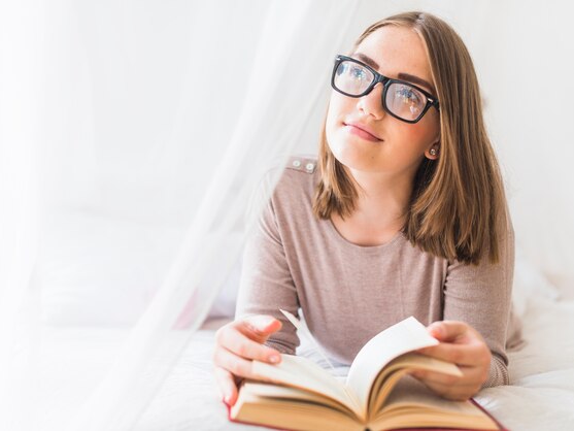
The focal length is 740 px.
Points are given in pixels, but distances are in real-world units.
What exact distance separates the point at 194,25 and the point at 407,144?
42 cm

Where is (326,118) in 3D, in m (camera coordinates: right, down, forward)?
(0.07, -0.17, 1.27)

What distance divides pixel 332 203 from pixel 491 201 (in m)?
0.27

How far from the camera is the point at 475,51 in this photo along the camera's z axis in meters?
1.99

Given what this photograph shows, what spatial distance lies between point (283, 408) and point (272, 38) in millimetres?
424

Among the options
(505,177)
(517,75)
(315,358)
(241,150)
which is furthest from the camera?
(517,75)

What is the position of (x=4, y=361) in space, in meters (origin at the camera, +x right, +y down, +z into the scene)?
(-0.32, 0.17, 0.85)

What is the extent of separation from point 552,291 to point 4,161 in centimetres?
153

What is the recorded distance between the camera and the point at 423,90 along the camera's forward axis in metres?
1.12

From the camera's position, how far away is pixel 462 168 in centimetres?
120

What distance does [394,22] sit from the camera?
1170 millimetres

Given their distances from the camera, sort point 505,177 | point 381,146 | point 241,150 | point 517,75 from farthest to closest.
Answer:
point 517,75, point 505,177, point 381,146, point 241,150

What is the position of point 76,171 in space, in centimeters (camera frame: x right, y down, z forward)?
(-26, -5, 90)

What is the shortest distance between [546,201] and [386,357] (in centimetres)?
145

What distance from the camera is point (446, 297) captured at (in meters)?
1.26

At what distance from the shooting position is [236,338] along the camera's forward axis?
93cm

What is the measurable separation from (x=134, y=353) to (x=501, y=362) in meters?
0.65

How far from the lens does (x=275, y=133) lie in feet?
2.70

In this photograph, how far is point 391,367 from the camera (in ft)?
2.79

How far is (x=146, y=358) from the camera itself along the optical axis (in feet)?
2.67

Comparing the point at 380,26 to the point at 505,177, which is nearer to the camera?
the point at 380,26

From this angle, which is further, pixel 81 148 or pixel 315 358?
pixel 315 358

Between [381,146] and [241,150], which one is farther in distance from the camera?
[381,146]
